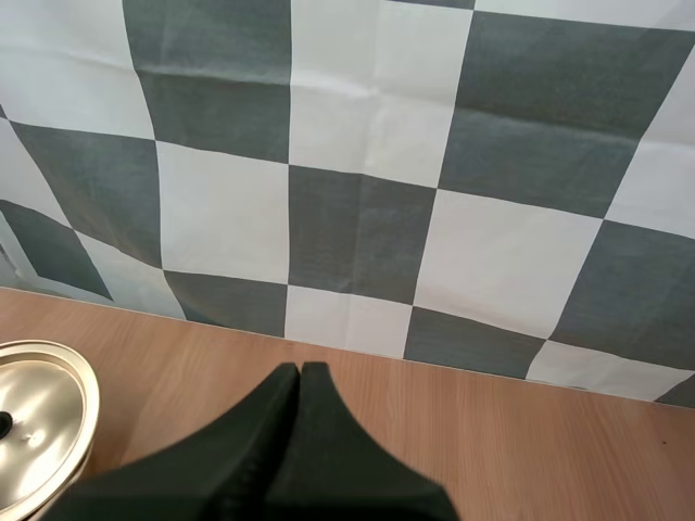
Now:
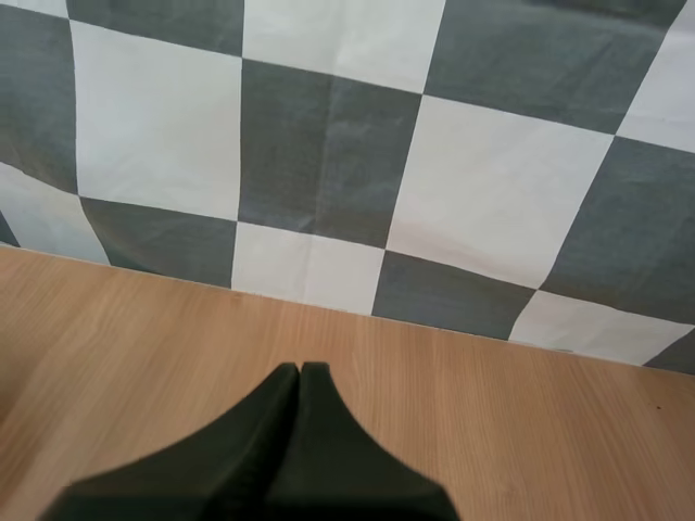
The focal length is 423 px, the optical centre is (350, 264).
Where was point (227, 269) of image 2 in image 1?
[280, 322]
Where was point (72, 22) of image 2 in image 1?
[157, 142]
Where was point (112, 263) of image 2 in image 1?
[188, 318]
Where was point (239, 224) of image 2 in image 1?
[289, 286]
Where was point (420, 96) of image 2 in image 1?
[435, 189]
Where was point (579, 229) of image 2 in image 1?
[579, 292]
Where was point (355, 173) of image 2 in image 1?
[384, 247]
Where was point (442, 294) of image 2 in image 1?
[464, 341]
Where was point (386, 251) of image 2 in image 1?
[413, 307]
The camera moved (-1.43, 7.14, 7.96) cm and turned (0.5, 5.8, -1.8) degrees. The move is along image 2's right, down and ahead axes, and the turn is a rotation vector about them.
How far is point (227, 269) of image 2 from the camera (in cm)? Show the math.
Same point in image 1: (280, 322)
Lens distortion: small
Corrected for the turn = (280, 322) rotated by (-0.5, -5.8, 1.8) degrees = (233, 324)
Shift in y = 324 - 269 = 55 px
Pixels from centre = 324 - 264 = 60 px
Depth = (focal length · move down - pixels from centre · move ahead) / shift = (423 · 7.14 - 60 · 7.96) / 55 = (3020.22 - 477.6) / 55 = 2542.62 / 55 = 46.2 cm
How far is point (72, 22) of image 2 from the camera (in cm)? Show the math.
Same point in image 1: (157, 142)
Lens distortion: small
Corrected for the turn = (157, 142) rotated by (-0.5, -5.8, 1.8) degrees = (107, 133)
Shift in y = 133 - 22 = 111 px
Pixels from centre = 133 - 264 = -131 px
Depth = (focal length · move down - pixels from centre · move ahead) / shift = (423 · 7.14 - (-131) · 7.96) / 111 = (3020.22 - (-1042.76)) / 111 = 4062.98 / 111 = 36.6 cm
